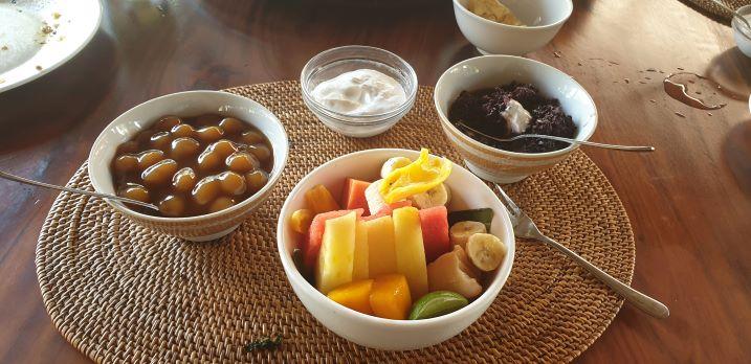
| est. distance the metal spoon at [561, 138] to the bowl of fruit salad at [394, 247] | 0.167 meters. |
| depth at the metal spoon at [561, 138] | 0.467 meters. |
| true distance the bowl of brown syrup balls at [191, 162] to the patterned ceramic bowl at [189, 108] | 0.051 meters. |
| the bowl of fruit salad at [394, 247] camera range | 0.379 meters. |
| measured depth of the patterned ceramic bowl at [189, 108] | 0.466 meters. |
